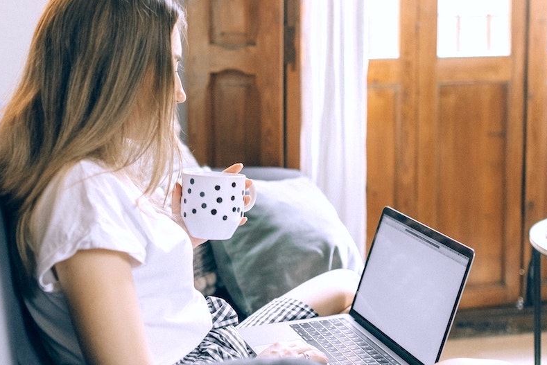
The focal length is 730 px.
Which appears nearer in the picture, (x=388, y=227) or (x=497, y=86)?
(x=388, y=227)

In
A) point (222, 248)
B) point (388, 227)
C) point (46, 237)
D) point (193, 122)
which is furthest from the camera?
point (193, 122)

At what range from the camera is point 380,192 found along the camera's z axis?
2993mm

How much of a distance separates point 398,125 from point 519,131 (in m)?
0.51

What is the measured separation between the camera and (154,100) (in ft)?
3.62

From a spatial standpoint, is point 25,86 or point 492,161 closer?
point 25,86

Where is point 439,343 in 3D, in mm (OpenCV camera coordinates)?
(264, 256, 1152)

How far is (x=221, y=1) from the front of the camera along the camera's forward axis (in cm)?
257

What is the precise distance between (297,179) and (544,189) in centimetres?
122

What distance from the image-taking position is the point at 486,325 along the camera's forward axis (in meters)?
3.00

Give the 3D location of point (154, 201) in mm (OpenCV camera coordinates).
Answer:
(-208, 34, 1268)

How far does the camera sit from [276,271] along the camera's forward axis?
6.54ft

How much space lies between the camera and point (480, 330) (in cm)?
298

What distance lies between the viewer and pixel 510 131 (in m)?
2.98

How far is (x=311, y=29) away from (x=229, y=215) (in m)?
1.69

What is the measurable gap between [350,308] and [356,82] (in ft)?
4.51

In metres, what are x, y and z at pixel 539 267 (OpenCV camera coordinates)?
(0.79, 0.25, 2.15)

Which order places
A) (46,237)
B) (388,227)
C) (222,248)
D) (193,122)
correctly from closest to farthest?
(46,237) → (388,227) → (222,248) → (193,122)

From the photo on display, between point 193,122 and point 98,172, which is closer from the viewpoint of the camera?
point 98,172

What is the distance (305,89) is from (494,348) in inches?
48.8

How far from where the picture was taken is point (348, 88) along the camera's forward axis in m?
2.75

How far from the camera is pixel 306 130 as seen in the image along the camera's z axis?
2.74 metres

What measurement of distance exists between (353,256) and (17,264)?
1189mm
